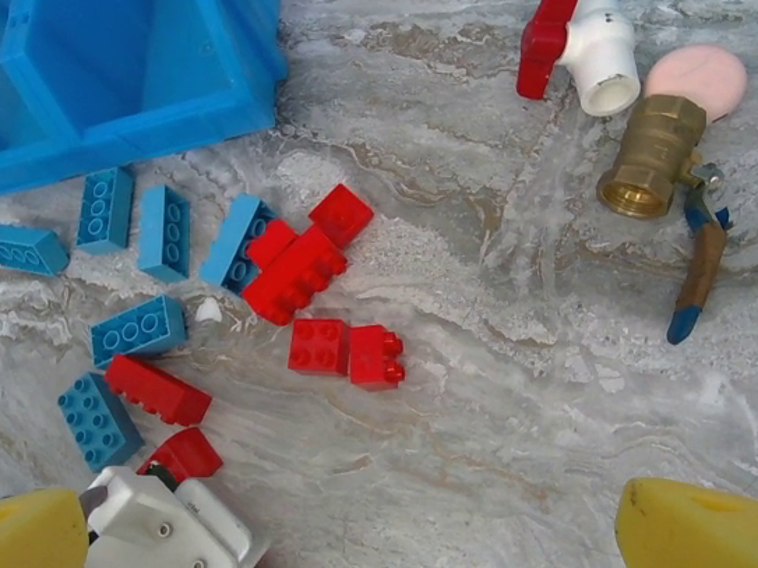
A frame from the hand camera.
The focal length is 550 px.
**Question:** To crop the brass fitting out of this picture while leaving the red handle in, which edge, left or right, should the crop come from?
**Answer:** Right

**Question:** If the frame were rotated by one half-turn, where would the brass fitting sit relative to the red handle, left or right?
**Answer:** Left

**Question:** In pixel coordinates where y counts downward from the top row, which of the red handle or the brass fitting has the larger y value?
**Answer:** The brass fitting

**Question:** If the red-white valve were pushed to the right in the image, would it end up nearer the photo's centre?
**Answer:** No

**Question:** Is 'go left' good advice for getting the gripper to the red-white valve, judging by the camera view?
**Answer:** No

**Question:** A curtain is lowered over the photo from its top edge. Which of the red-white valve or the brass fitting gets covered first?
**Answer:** The red-white valve

